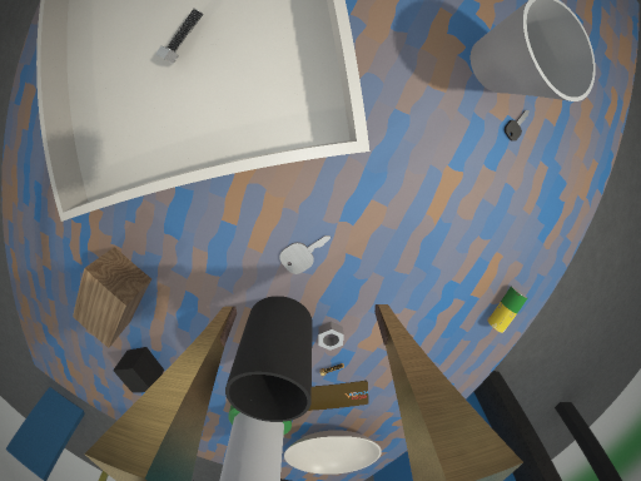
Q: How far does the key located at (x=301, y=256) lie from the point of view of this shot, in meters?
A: The key located at (x=301, y=256) sits about 0.255 meters away.
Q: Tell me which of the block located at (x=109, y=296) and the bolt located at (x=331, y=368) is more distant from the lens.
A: the bolt
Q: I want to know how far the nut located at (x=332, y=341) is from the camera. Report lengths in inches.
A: 11.3 inches or so.
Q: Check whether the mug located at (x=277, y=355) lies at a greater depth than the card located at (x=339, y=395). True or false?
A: false
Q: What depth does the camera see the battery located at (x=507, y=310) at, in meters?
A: About 0.263 meters from the camera.
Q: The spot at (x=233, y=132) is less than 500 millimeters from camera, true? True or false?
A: true
